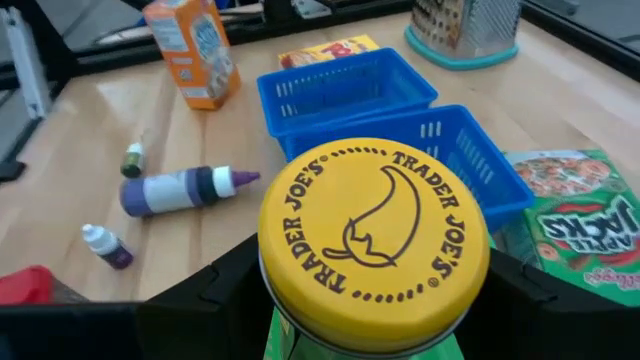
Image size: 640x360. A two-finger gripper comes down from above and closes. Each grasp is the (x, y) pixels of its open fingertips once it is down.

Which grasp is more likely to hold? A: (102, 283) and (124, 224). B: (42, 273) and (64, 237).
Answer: A

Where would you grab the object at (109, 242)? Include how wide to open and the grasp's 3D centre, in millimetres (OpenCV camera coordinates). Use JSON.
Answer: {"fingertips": [[92, 255], [136, 248]], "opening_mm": 36, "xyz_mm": [-168, 57, 258]}

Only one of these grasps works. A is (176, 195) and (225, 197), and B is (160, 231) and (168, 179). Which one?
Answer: B

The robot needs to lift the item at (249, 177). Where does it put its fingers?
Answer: [[214, 223], [235, 165]]

